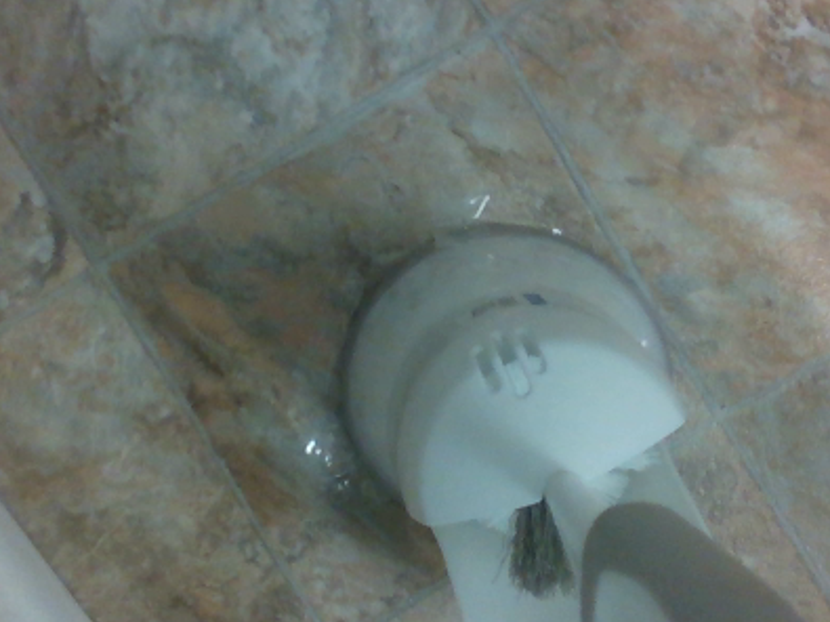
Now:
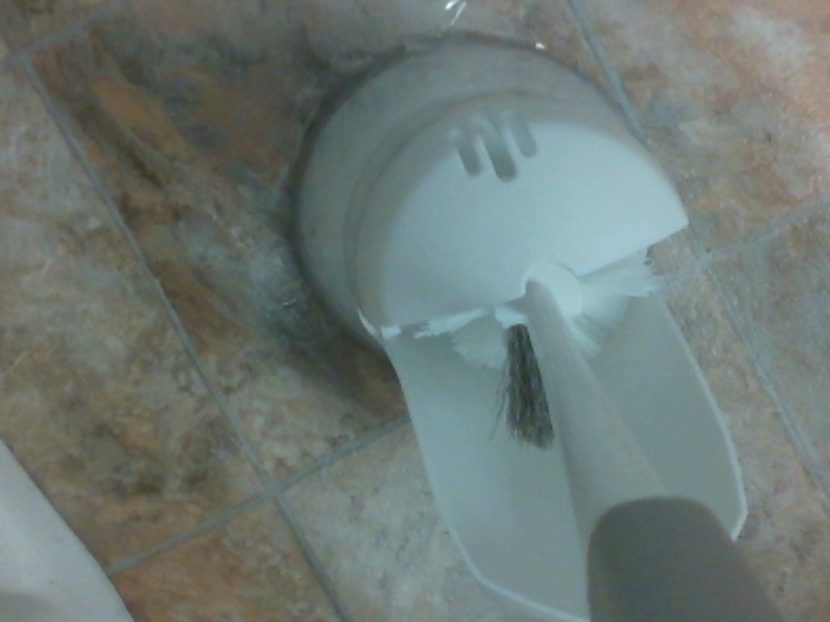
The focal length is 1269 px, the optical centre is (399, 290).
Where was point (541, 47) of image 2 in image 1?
[557, 232]
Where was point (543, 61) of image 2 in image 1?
[559, 248]
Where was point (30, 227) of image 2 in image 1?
[108, 419]
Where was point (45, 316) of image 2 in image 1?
[124, 498]
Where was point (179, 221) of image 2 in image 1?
[241, 406]
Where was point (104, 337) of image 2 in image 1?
[177, 514]
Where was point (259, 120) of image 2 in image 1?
[310, 312]
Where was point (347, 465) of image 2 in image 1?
[404, 621]
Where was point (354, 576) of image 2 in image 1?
out of view
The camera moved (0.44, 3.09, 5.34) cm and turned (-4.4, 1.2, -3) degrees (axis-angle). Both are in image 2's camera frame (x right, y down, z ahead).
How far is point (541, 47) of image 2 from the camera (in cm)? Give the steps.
In image 1: (557, 232)
Lens distortion: small
Corrected for the turn = (557, 232) rotated by (4.4, -1.2, 3) degrees = (536, 142)
Shift in y = 142 - 47 = 95 px
Pixels from centre = 142 - 290 = -148 px
Depth = (focal length * move down - pixels from centre * move ahead) / shift = (1269 * 3.09 - (-148) * 5.34) / 95 = (3921.21 - (-790.32)) / 95 = 4711.53 / 95 = 49.6 cm
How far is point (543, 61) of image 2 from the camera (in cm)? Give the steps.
In image 1: (559, 248)
Lens distortion: small
Corrected for the turn = (559, 248) rotated by (4.4, -1.2, 3) degrees = (537, 158)
Shift in y = 158 - 61 = 97 px
Pixels from centre = 158 - 290 = -132 px
Depth = (focal length * move down - pixels from centre * move ahead) / shift = (1269 * 3.09 - (-132) * 5.34) / 97 = (3921.21 - (-704.88)) / 97 = 4626.09 / 97 = 47.7 cm
